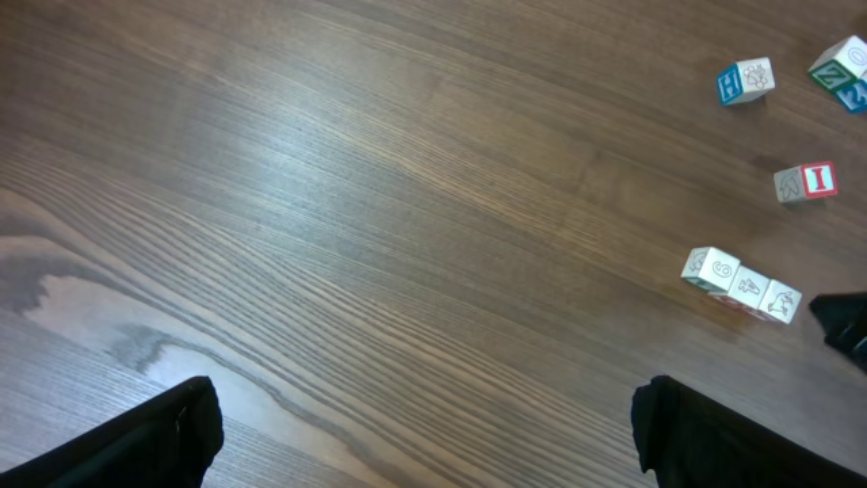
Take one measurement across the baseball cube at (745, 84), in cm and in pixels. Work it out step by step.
Physical span ≈ 3.7 cm
Edge pixels: (741, 61), (749, 101)
Apparent span = sqrt((749 - 741)^2 + (101 - 61)^2) = 41 px
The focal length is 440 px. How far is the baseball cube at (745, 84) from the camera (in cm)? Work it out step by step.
Depth = focal length * physical span / apparent span = 440 * 3.7 / 41 = 39.7 cm
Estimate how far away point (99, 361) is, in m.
0.401
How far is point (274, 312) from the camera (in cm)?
40.6
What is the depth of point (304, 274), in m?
0.409
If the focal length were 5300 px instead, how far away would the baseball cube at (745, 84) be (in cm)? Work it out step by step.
Depth = focal length * physical span / apparent span = 5300 * 3.7 / 41 = 478.3 cm
